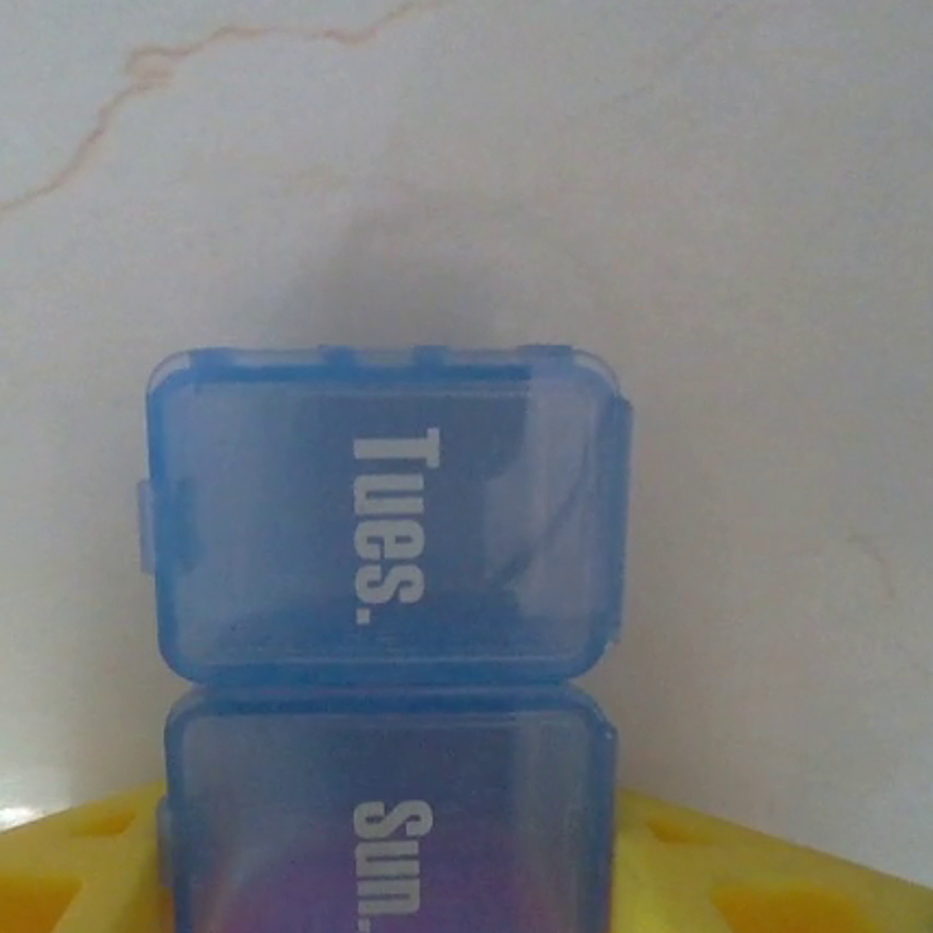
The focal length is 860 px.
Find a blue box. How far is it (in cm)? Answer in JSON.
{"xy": [411, 827], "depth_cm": 7.7}
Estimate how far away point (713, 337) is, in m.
0.092
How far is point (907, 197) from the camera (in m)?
0.090
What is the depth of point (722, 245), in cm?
9.0
